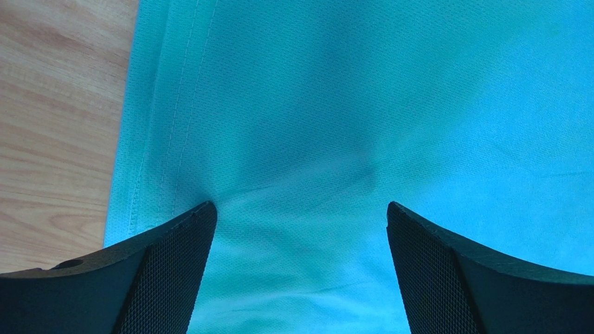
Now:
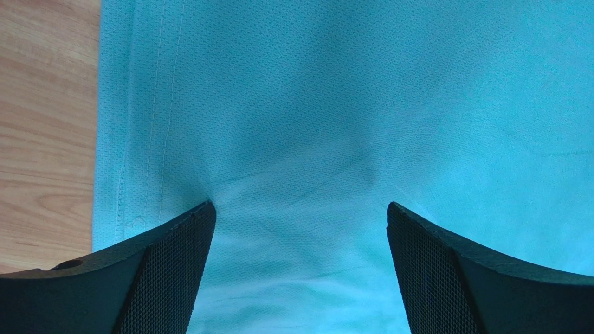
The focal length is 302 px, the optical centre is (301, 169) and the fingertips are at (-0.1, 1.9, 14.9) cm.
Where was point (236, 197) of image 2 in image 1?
[244, 210]
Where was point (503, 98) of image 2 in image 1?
[502, 121]
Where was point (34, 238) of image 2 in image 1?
[45, 256]
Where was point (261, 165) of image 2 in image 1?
[269, 179]
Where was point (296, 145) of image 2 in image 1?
[305, 161]
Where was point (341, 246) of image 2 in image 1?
[344, 260]
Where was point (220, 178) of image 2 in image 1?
[230, 189]
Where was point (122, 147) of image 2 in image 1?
[140, 158]
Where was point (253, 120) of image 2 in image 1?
[265, 136]
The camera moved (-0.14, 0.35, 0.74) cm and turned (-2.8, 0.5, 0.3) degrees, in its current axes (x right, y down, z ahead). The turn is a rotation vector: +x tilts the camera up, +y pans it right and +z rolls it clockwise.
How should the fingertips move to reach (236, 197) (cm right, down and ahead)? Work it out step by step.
Same point in image 1: (244, 210)
Lens distortion: small
With the camera's turn undone = (244, 210) rotated by (2.8, -0.5, -0.3) degrees = (242, 195)
Disparity in x = 242 - 236 = 6 px, too small to triangulate
Estimated depth ~ 15.3 cm
Right of the camera = (x - centre x) * depth / focal length = (236 - 301) * 15.3 / 302 = -3.3 cm
Down from the camera = (y - centre y) * depth / focal length = (197 - 169) * 15.3 / 302 = 1.4 cm
Offset = (right, down, depth) - fingertips = (-3.3, 1.4, 15.3) - (-0.1, 1.9, 14.9) = (-3.2, -0.5, 0.4) cm
Between the fingers? maybe
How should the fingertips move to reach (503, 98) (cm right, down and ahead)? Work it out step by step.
Same point in image 1: (502, 121)
Lens distortion: small
With the camera's turn undone = (502, 121) rotated by (2.8, -0.5, -0.3) degrees = (500, 105)
Disparity in y = 105 - 98 = 7 px, too small to triangulate
Estimated depth ~ 14.9 cm
Right of the camera ~ 10.1 cm
Down from the camera ~ -3.6 cm
Offset = (right, down, depth) - fingertips = (10.1, -3.6, 14.9) - (-0.1, 1.9, 14.9) = (10.2, -5.5, 0.0) cm
Between the fingers? no
